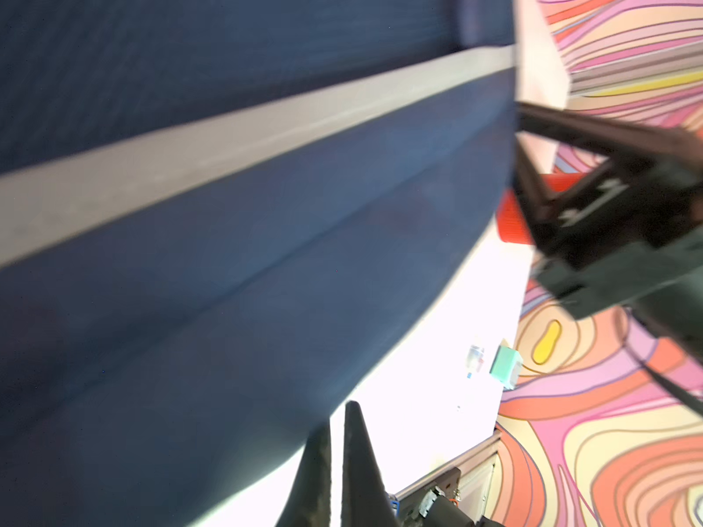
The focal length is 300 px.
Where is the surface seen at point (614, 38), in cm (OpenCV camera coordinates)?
(47.0, -38.0, 57.0)

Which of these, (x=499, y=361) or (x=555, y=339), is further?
(x=555, y=339)

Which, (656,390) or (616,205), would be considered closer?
(616,205)

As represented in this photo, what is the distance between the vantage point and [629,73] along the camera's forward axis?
617 millimetres

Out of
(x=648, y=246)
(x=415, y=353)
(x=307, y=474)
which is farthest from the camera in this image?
(x=415, y=353)

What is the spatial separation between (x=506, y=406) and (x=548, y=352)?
0.148m

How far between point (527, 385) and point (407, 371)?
439mm

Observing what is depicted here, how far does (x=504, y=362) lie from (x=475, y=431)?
13.6cm

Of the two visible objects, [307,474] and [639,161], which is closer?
[307,474]

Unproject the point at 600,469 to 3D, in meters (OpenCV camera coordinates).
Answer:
(0.450, 0.351, 0.586)

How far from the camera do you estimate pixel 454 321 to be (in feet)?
1.490

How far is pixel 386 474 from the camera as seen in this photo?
0.396 m

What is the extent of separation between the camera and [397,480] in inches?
16.44

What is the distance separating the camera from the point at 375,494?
0.063 meters

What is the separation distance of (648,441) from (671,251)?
631 millimetres

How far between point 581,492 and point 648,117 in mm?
672

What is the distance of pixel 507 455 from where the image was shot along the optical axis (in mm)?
689

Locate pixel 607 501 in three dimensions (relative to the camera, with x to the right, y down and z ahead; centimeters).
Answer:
(45.2, 39.7, 57.5)

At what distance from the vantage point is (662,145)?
0.143 m

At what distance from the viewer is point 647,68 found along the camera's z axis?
23.58 inches

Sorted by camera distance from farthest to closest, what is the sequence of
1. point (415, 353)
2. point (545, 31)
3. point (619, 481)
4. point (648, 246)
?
point (619, 481), point (545, 31), point (415, 353), point (648, 246)

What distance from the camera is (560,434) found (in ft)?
2.068

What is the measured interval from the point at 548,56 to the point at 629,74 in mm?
208
